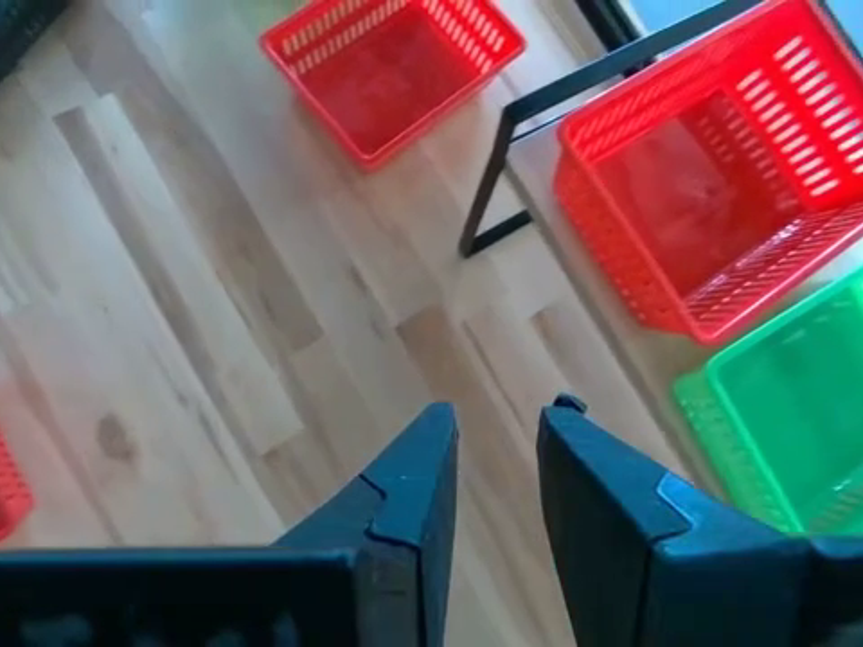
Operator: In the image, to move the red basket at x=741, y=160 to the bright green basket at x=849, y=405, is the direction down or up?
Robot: down
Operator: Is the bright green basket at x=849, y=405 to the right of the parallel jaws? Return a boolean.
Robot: true
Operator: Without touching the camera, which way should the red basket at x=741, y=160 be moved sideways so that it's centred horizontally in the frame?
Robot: left
